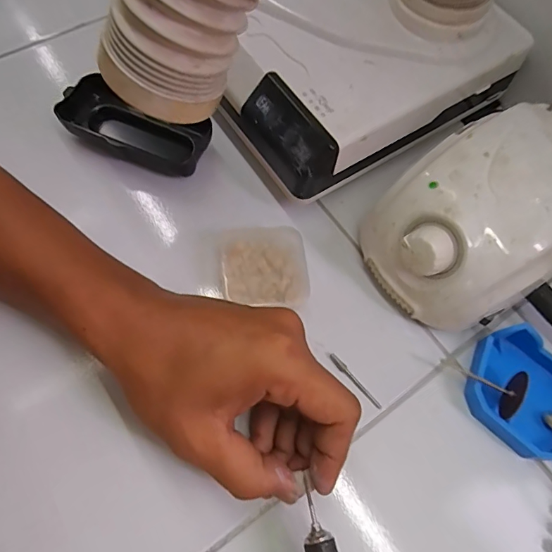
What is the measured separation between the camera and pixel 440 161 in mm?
263

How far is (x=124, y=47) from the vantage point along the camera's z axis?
0.640 ft

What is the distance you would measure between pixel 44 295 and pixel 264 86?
0.187m

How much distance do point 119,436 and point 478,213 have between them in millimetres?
242

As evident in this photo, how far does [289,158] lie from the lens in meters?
0.283

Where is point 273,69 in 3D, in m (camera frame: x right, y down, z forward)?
(-0.002, -0.135, 0.285)

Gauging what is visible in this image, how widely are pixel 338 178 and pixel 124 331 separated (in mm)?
171

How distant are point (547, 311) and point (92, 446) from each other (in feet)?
0.945

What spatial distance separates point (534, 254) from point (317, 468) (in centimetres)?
16.6

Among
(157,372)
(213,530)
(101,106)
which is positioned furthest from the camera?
(101,106)

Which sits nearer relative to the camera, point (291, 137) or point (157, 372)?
point (157, 372)

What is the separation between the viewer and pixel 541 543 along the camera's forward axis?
0.807ft

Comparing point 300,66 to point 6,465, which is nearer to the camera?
point 6,465

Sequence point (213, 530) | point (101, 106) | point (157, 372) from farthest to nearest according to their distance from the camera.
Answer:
point (101, 106) > point (213, 530) > point (157, 372)

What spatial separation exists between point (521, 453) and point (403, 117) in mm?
222

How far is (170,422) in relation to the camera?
0.207m

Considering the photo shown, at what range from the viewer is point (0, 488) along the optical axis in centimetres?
24.5

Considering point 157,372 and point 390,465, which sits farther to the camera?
point 390,465

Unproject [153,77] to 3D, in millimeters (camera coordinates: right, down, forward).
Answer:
(-56, -91, 200)

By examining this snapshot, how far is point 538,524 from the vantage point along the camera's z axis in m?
0.251

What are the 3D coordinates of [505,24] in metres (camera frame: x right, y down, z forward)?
(0.162, -0.178, 0.309)

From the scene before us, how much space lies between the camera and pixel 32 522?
237 millimetres

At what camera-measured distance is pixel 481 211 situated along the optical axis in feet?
0.806
